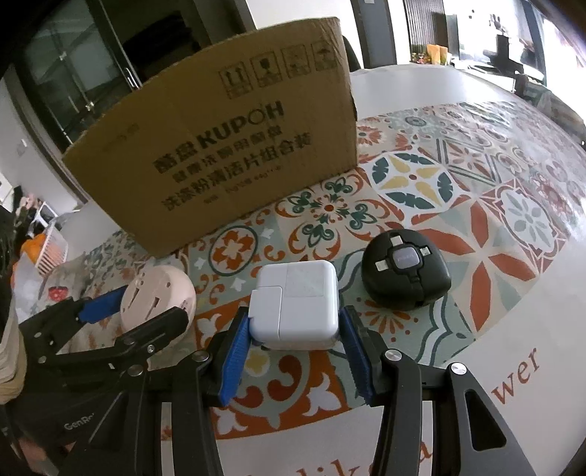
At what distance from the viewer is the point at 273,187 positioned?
202mm

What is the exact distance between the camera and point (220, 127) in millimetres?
145

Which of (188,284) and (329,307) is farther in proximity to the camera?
(188,284)

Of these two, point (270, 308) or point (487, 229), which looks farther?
point (487, 229)

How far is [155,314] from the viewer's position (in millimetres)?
126

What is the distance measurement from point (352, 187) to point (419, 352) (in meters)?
0.150

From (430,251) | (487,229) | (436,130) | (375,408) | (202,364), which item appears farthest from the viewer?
(436,130)

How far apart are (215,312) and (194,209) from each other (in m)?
0.090

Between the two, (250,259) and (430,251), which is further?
(250,259)

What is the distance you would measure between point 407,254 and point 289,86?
5.39 inches

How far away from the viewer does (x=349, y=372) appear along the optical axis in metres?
0.116

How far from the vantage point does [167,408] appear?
0.120 meters

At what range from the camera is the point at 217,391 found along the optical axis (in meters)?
0.058

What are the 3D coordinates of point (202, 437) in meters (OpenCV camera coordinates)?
(-0.023, 0.049, 0.037)

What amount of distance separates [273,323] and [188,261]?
13.8 centimetres

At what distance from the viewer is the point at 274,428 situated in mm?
104

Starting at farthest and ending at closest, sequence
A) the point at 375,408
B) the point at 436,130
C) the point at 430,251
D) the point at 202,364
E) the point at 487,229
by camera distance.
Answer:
the point at 436,130 → the point at 487,229 → the point at 430,251 → the point at 375,408 → the point at 202,364

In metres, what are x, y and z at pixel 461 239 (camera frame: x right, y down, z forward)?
(0.132, -0.001, 0.145)

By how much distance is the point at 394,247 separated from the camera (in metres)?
0.129

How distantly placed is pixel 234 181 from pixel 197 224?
0.057 metres

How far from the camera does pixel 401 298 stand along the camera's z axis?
115mm

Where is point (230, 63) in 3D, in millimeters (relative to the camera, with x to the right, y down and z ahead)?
(-40, -114, 113)

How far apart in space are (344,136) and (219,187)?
4.54 inches
